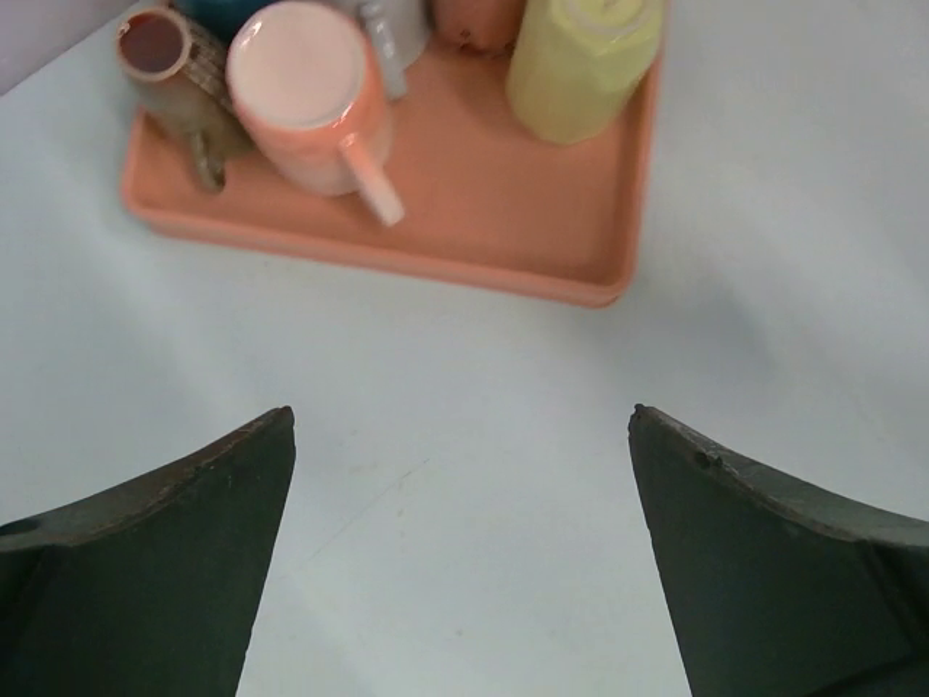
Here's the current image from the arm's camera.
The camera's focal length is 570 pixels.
To bring the tray at (517, 214) to the handle at (375, 188), is the motion to the right or to the left in the image?
Answer:
Left.
gripper right or left of the pink mug at (301, 68)?
Answer:
Right.
From the tray at (517, 214), which vertical direction in the image leads to the pink mug at (301, 68)? Say up or down.
Answer:
Up.
Judging by the image, which way, down or up, should the pink mug at (301, 68) go to reach the handle at (375, 188)?
Answer:
Down.
